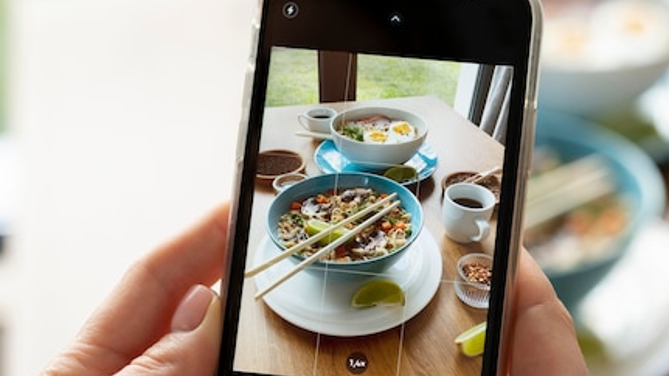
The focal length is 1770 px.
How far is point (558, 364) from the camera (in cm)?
91.8
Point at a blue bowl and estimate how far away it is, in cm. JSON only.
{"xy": [627, 184], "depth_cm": 121.4}
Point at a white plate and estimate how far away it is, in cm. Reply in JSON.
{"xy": [646, 316], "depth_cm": 117.4}
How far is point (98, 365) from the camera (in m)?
0.953
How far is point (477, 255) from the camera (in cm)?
91.7
